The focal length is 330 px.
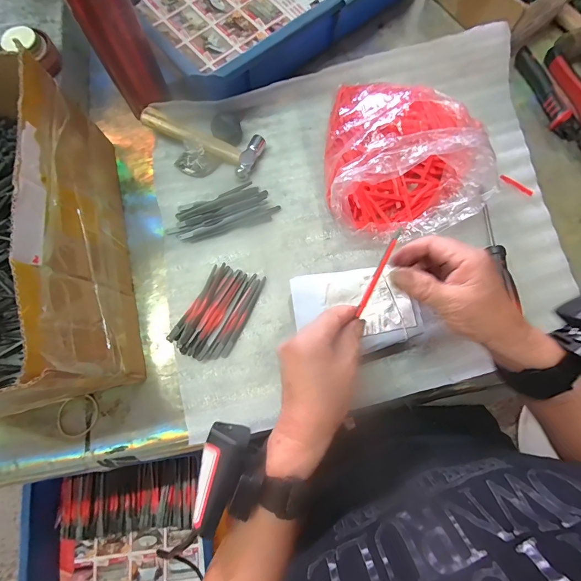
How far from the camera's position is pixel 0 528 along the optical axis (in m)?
0.77

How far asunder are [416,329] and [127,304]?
32.2 cm

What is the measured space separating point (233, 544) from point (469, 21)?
70.5 centimetres

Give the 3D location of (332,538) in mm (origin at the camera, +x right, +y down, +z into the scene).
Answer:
(28, 166, 224)

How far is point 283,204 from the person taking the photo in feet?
1.40

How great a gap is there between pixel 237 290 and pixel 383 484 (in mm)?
252

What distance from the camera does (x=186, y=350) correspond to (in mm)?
370

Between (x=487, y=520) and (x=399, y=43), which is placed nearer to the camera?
(x=487, y=520)

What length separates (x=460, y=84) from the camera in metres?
0.47

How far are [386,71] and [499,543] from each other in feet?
1.72

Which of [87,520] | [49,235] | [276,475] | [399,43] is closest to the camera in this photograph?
[276,475]

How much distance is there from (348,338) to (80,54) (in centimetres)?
53.2

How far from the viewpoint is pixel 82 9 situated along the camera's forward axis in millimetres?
322

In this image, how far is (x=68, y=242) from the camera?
1.008ft

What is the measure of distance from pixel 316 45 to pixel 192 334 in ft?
1.41

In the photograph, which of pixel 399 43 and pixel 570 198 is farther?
pixel 399 43

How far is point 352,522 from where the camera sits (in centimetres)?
23.1

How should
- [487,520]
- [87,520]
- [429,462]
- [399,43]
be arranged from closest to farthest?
[487,520]
[429,462]
[399,43]
[87,520]

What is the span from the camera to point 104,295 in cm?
33.3

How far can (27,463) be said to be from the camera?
345 millimetres

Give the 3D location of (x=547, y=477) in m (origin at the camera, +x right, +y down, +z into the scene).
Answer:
(0.161, 0.117, 0.209)

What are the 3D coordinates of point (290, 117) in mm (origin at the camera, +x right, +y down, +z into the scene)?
(0, -235, 454)
